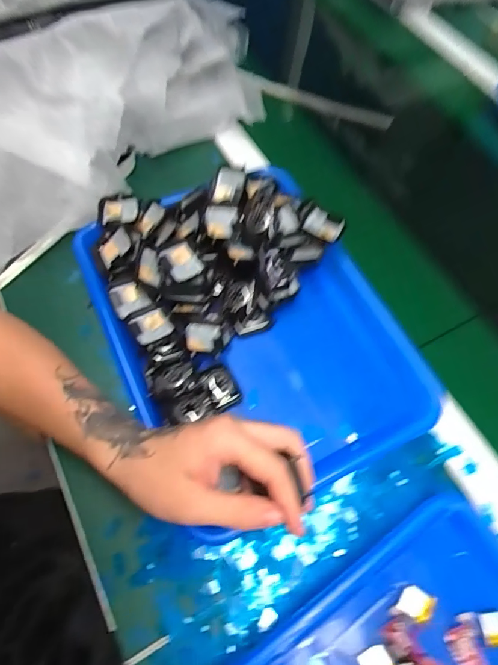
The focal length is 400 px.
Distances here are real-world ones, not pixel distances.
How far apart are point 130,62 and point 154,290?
229 millimetres

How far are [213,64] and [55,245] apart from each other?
289mm

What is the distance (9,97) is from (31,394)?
0.878 ft

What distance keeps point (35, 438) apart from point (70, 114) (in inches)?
33.49

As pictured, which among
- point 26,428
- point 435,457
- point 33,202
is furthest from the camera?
point 26,428

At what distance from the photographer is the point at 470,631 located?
11.55 inches

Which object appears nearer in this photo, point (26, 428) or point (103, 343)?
point (103, 343)

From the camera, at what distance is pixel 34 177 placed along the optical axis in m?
0.38

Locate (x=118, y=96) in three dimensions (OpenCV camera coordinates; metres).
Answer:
(-0.127, -0.230, 0.385)

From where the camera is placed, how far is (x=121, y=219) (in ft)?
1.35

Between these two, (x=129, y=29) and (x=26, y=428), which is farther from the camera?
(x=26, y=428)

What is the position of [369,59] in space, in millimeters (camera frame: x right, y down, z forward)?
(244, -550, 799)

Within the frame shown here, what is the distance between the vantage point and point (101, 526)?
31.7 cm

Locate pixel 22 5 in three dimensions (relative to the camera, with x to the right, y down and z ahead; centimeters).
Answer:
(-20.5, -29.5, 35.7)

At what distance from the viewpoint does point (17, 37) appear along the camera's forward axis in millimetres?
351

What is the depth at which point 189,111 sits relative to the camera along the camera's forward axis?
473 millimetres

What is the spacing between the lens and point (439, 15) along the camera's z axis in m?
0.70

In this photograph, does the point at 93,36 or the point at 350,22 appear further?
the point at 350,22

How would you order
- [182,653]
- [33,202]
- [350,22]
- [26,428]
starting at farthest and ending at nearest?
[26,428] > [350,22] > [33,202] > [182,653]

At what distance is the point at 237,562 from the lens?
1.020ft

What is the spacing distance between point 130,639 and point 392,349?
0.32m

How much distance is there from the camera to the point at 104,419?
0.937 ft

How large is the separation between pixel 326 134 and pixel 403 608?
1.828 ft
